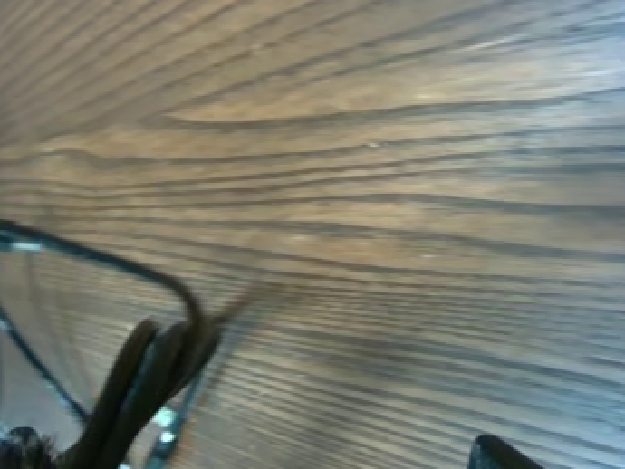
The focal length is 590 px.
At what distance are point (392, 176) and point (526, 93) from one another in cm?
3.8

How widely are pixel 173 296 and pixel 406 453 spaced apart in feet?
0.343

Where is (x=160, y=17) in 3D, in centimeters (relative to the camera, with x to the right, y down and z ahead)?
(-5.0, -7.1, 19.1)

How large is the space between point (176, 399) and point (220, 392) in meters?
0.030

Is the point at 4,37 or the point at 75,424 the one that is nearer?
the point at 4,37

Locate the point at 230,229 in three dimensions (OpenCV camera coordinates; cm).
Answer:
(-2.7, -0.2, 19.4)

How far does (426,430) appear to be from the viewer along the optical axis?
16.5 cm

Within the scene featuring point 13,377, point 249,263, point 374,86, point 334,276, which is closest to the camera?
point 374,86

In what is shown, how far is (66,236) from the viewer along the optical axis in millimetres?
265

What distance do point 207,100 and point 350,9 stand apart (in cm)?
5.9

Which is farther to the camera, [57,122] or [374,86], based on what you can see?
[57,122]

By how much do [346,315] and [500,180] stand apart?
61 millimetres

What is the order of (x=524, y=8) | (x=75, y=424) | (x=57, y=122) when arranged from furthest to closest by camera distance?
(x=75, y=424) > (x=57, y=122) > (x=524, y=8)

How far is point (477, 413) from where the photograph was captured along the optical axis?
15.4 centimetres

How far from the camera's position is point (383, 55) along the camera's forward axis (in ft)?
0.478

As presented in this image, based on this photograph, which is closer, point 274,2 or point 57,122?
point 274,2

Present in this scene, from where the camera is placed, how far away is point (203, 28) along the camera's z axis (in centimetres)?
18.0

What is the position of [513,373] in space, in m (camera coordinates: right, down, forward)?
(0.048, 0.034, 0.145)

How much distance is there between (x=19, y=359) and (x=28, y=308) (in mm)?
48

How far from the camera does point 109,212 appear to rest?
0.778 ft

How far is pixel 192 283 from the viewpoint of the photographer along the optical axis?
21.4 cm

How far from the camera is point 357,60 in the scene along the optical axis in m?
0.150

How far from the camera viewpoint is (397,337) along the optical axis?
16.3 centimetres
